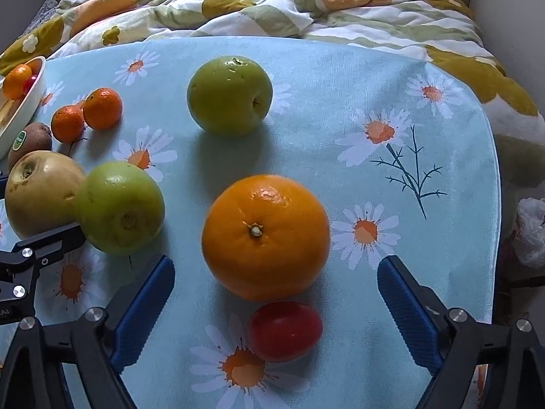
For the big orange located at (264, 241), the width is 5.5 cm.
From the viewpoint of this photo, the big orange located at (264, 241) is 10.0 cm away.
